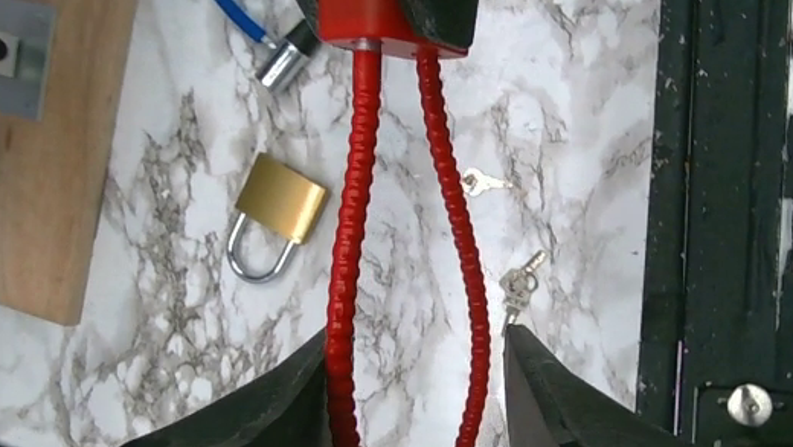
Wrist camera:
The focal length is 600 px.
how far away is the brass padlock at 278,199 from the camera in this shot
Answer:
The camera is 18.7 inches from the brass padlock at 278,199.
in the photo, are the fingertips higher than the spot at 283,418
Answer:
Yes.
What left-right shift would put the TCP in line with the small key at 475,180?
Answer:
Best guess: 0.9 inches right.
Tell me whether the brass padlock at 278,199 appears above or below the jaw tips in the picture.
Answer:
In the picture, the brass padlock at 278,199 is above the jaw tips.
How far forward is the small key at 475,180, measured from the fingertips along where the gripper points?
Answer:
About 10.3 inches.
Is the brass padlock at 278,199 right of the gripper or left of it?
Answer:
From what I can see, left.
